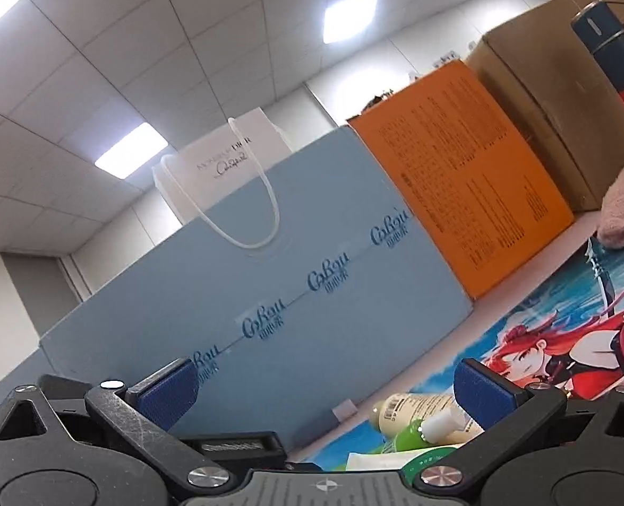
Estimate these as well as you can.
- The spot at pixel (x=333, y=120) — depth?
Options: 9.4 ft | 13.5 ft
- 13.5 ft
- The spot at pixel (x=361, y=69) — depth?
Options: 3.3 ft | 27.5 ft | 13.5 ft | 6.7 ft
- 13.5 ft
- The spot at pixel (x=159, y=24) — depth?
Options: 1.6 ft | 0.8 ft | 3.3 ft | 6.7 ft
- 6.7 ft
- The spot at pixel (x=345, y=99) — depth?
Options: 13.5 ft | 19.7 ft | 9.2 ft | 6.3 ft
- 13.5 ft
- The spot at pixel (x=95, y=171) — depth?
Options: 38.3 ft | 10.1 ft | 74.7 ft | 19.6 ft
- 10.1 ft
- The spot at pixel (x=343, y=11) — depth?
Options: 21.2 ft | 43.7 ft | 5.0 ft | 10.3 ft
- 10.3 ft
